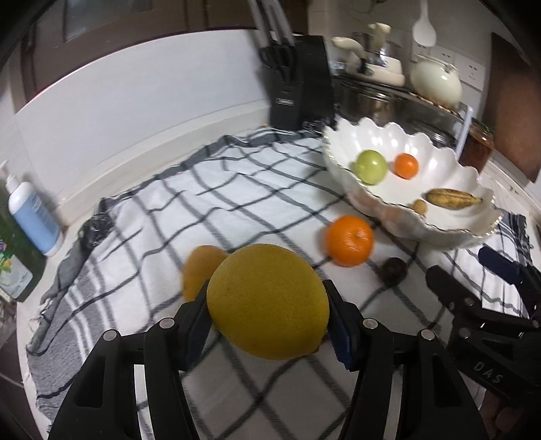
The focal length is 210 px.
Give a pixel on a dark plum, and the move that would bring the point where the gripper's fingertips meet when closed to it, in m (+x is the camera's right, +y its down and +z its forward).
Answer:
(392,270), offset (0.113, 0.003, 0.032)

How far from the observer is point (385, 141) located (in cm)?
30.8

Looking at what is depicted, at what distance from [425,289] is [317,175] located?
214mm

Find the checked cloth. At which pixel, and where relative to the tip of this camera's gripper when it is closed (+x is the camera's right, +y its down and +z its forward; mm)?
(168, 210), offset (-131, -60, 122)

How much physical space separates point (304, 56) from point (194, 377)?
0.49m

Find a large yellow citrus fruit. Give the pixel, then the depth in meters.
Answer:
[266,301], 0.077 meters

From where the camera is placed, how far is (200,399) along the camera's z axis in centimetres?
11.2

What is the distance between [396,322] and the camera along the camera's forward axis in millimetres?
145

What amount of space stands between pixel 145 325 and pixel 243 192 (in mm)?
199

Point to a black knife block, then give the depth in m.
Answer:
(298, 88), 0.347 m

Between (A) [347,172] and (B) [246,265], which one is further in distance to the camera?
(A) [347,172]

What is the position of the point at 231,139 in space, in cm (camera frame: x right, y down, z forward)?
(-7.2, -17.5, 37.3)

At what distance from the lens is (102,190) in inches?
11.14

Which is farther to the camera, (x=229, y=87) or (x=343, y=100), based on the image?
(x=343, y=100)

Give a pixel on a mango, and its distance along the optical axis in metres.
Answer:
(200, 267), 0.157 metres

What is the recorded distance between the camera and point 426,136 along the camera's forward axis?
10.95 inches

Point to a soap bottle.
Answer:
[32, 213]

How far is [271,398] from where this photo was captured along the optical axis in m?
0.11

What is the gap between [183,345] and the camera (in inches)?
2.47

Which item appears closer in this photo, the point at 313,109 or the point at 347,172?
the point at 347,172

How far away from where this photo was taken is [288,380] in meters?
0.12

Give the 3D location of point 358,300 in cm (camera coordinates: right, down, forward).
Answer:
(8.0, 6.2, 16.5)

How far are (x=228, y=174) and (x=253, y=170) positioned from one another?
0.04 metres
